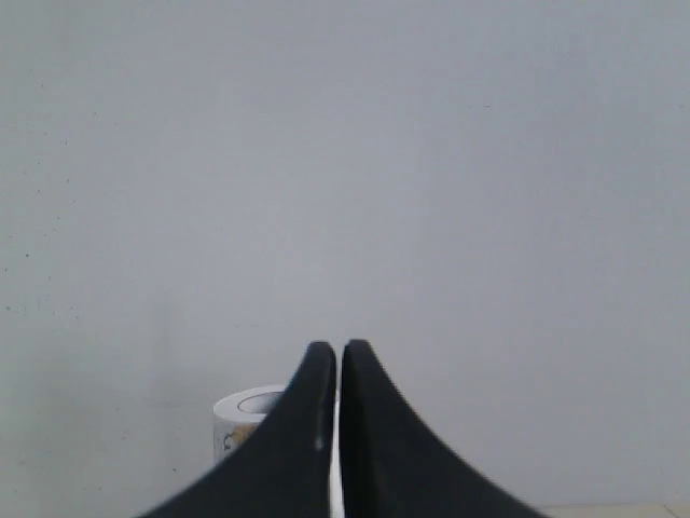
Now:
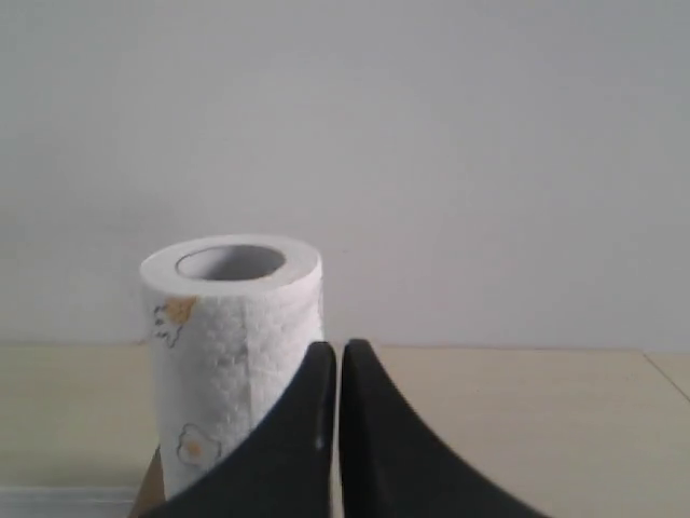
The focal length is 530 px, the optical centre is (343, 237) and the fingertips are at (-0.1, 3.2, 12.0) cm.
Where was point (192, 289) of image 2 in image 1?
[253, 419]
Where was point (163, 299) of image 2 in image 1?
[231, 428]
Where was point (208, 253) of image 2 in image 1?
[261, 397]
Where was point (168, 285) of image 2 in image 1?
[234, 417]
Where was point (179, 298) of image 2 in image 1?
[243, 425]
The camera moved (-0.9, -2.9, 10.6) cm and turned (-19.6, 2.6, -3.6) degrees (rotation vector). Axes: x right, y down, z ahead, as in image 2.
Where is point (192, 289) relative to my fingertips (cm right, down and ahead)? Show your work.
Match in image 1: (253, 419)
Lens distortion: small
Without the rotation = (253, 419) rotated by (19.6, -2.6, 3.6) degrees = (228, 225)
Parallax in y = 225 - 289 = -64 px
Pixels from centre = 225 - 237 = -12 px
Depth = (focal length × move down - pixels from centre × move ahead) / parallax = (530 × (-2.9) - (-12) × 10.6) / (-64) = (-1537 - (-127.2)) / (-64) = -1409.8 / (-64) = 22.0 cm
Right of the camera = (x - centre x) × depth / focal length = (192 - 343) × 22.0 / 530 = -6.3 cm
Down from the camera = (y - centre y) × depth / focal length = (289 - 237) × 22.0 / 530 = 2.2 cm
From the fingertips = (right, down, depth) - fingertips = (-6.3, 2.2, 22.0) - (-0.1, 3.2, 12.0) = (-6.2, -1.0, 10.0) cm
Is that point where the fingertips would close? no
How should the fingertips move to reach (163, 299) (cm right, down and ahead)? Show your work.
Match in image 1: (231, 428)
Lens distortion: small
Without the rotation = (231, 428) rotated by (19.6, -2.6, 3.6) degrees = (207, 232)
Parallax in y = 232 - 299 = -67 px
Pixels from centre = 232 - 237 = -5 px
Depth = (focal length × move down - pixels from centre × move ahead) / parallax = (530 × (-2.9) - (-5) × 10.6) / (-67) = (-1537 - (-53)) / (-67) = -1484 / (-67) = 22.1 cm
Right of the camera = (x - centre x) × depth / focal length = (163 - 343) × 22.1 / 530 = -7.5 cm
Down from the camera = (y - centre y) × depth / focal length = (299 - 237) × 22.1 / 530 = 2.6 cm
From the fingertips = (right, down, depth) - fingertips = (-7.5, 2.6, 22.1) - (-0.1, 3.2, 12.0) = (-7.4, -0.6, 10.1) cm
Is that point where the fingertips would close? no
